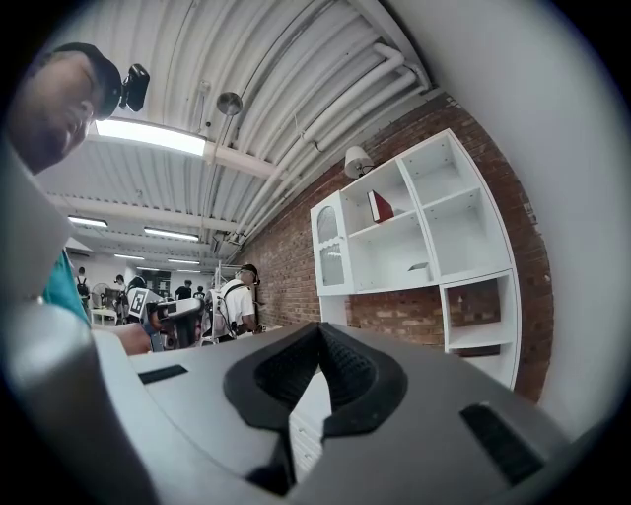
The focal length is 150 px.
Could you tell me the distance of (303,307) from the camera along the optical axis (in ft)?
5.295

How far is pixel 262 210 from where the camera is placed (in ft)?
6.984

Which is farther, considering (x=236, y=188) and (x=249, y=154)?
(x=236, y=188)

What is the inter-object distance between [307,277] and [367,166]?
120.5cm

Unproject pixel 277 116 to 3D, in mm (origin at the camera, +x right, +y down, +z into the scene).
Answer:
(-420, -1368, 1183)

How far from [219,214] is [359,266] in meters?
3.152

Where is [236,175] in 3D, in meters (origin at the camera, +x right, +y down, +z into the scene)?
(-1.196, -1.105, 1.859)

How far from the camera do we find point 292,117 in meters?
1.184

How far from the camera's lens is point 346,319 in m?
1.090

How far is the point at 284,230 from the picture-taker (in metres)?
2.118

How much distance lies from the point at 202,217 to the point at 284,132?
2.192m

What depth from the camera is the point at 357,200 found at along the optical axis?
1024 mm

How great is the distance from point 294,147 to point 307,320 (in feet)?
5.704

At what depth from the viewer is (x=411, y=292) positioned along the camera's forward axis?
81.0 centimetres

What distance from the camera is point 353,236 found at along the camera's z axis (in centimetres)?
82.5

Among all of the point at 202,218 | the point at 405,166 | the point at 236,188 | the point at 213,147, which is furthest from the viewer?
the point at 202,218

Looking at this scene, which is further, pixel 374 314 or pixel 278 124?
pixel 278 124

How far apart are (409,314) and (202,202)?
333.8 cm

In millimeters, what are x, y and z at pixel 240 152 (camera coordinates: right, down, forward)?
(-940, -1183, 1468)

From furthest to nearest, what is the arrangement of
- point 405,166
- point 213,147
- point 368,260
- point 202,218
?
point 202,218 → point 213,147 → point 368,260 → point 405,166

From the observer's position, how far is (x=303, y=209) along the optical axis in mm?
1805

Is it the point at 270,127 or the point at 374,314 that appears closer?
the point at 374,314

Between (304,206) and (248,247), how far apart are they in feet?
7.498
